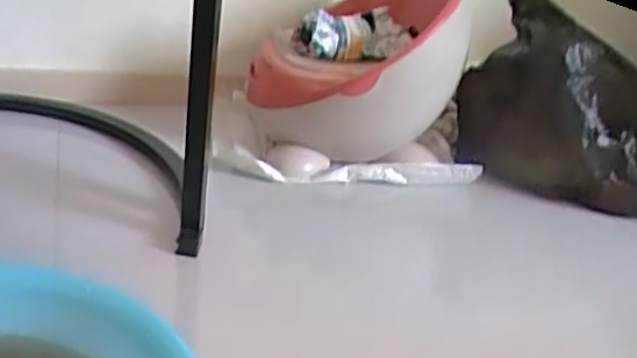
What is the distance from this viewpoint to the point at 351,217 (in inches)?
46.38

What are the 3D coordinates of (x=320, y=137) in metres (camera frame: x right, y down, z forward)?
(0.002, -0.065, 1.136)

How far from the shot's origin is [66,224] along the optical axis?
3.314 ft

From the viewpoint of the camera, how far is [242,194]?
44.71 inches

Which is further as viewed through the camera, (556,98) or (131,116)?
(131,116)

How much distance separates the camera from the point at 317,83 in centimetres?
106.7

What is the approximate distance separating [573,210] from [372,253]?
1.046ft

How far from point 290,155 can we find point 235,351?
0.419m

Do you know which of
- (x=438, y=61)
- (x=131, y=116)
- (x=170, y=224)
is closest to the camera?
(x=170, y=224)

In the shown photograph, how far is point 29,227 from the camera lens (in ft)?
3.439

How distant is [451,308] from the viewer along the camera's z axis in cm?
127.4

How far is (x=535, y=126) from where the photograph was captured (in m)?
1.188

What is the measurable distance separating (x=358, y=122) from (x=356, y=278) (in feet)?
1.002

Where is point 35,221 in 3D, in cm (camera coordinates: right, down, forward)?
(-42.9, 6.4, 104.3)

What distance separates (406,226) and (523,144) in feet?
0.754

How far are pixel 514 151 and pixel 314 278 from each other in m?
0.394

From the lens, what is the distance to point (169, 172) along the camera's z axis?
1.112 m

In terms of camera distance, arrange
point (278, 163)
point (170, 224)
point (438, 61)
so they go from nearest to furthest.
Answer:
point (170, 224) → point (438, 61) → point (278, 163)

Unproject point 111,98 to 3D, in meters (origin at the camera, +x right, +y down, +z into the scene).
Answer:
(-0.419, -0.164, 1.417)

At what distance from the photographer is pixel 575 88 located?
1093 millimetres

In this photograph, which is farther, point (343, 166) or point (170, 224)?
point (343, 166)

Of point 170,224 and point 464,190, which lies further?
point 464,190

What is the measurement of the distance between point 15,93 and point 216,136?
1.244 ft
